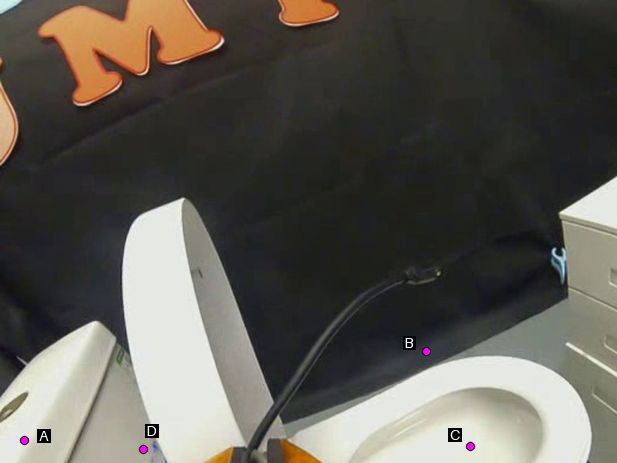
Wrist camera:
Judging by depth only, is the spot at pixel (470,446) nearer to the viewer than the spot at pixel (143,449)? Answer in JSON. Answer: {"value": false}
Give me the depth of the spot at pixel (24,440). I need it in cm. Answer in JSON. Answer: {"value_cm": 18.5}
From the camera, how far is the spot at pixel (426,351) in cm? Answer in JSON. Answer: {"value_cm": 117.2}
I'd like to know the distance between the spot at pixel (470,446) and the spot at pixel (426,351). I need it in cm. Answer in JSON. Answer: {"value_cm": 77.5}
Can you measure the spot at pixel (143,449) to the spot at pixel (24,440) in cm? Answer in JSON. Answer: {"value_cm": 16.9}
